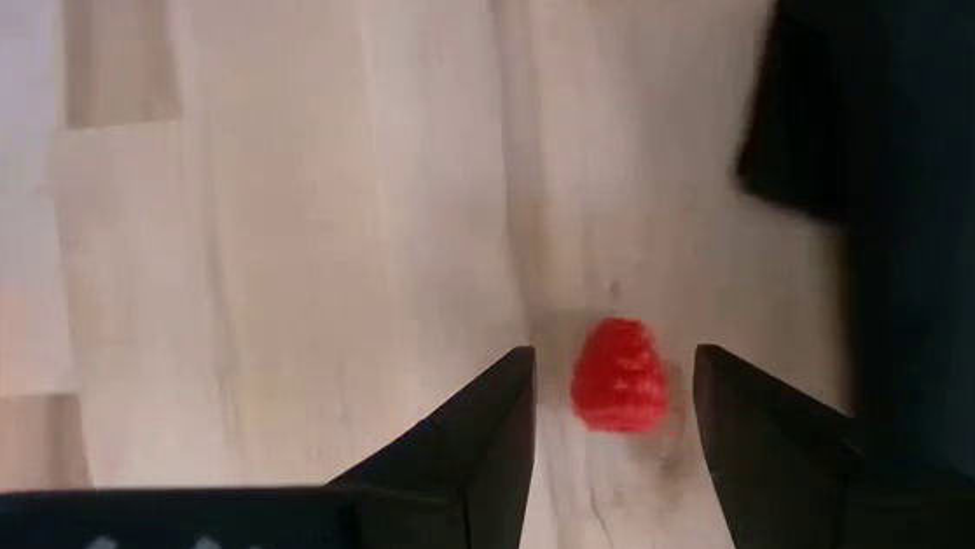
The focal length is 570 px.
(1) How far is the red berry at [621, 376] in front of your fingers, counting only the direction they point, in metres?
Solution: 0.020 metres.
